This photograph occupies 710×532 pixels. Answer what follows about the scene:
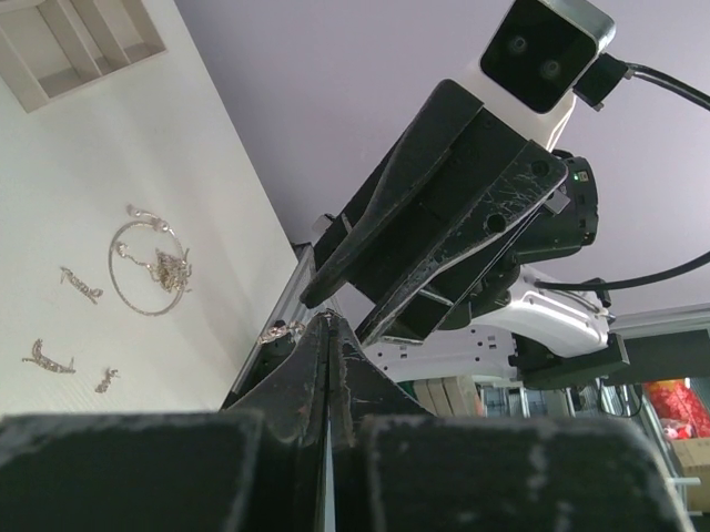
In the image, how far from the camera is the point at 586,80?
0.683 ft

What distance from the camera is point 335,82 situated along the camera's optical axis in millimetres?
750

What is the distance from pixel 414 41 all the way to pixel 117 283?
0.530 metres

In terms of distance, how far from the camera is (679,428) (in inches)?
129.92

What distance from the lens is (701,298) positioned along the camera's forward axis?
2.781 feet

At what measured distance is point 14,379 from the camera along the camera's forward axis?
35.7 cm

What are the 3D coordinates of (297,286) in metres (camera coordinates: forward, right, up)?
(0.828, -0.100, -0.036)

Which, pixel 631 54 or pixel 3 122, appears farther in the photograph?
pixel 631 54

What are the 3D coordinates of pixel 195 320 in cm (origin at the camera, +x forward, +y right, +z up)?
(57.1, -19.4, -6.7)

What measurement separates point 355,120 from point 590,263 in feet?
1.560

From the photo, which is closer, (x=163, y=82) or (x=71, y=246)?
(x=71, y=246)

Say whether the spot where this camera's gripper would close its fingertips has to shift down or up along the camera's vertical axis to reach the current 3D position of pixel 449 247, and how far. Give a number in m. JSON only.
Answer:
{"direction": "up", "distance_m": 0.025}

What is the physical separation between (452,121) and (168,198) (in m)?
0.450

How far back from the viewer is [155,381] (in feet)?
1.612

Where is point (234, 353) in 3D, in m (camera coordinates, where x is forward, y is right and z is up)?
(0.632, -0.162, -0.117)

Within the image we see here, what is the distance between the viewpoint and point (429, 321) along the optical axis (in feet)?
0.745

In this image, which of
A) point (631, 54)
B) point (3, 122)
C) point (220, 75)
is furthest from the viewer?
point (220, 75)

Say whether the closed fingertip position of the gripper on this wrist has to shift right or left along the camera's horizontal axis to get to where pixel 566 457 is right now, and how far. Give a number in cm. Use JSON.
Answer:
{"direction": "right", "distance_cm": 2.2}

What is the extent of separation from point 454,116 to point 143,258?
414 millimetres

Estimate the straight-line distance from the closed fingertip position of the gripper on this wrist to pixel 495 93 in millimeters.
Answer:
146

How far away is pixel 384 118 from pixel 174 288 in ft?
1.416

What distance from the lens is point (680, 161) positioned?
2.396ft

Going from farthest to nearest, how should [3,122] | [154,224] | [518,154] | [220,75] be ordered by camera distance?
[220,75], [154,224], [3,122], [518,154]

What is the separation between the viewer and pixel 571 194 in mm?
291

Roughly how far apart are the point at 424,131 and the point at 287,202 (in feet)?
2.292

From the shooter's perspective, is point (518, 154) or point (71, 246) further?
point (71, 246)

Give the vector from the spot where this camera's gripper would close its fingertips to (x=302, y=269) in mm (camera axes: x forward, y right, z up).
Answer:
(707, -88, 11)
